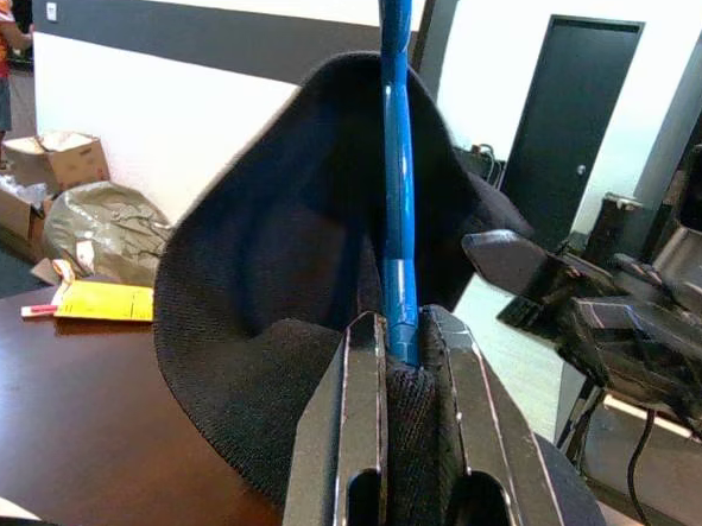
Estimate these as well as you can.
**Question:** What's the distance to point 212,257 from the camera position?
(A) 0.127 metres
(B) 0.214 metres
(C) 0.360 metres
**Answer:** (A)

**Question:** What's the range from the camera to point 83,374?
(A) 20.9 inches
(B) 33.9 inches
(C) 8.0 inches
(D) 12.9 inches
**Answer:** (A)

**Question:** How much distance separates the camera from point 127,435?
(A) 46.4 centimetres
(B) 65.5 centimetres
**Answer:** (A)

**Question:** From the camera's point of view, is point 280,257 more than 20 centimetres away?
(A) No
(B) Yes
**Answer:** (A)

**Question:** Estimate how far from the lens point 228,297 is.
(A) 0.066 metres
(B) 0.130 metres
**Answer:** (B)

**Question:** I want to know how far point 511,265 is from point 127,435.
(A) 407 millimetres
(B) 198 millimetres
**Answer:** (A)

